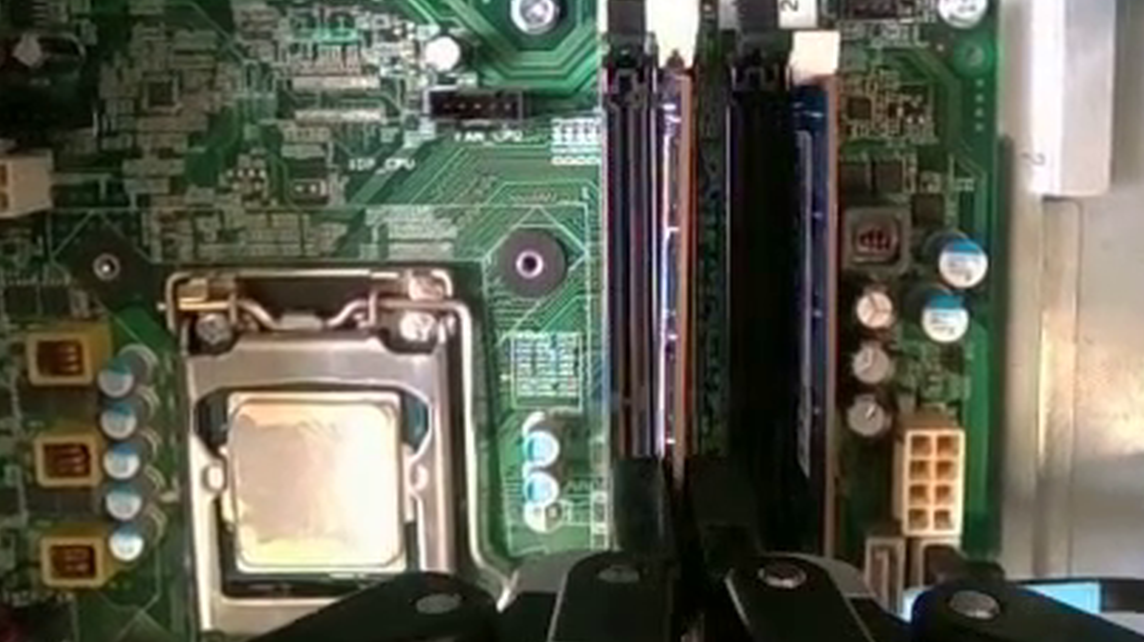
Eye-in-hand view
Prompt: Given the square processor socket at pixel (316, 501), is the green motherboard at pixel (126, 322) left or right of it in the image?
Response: Left.

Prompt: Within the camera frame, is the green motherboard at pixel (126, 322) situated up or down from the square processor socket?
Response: Up.

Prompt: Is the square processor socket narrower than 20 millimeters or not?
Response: No.

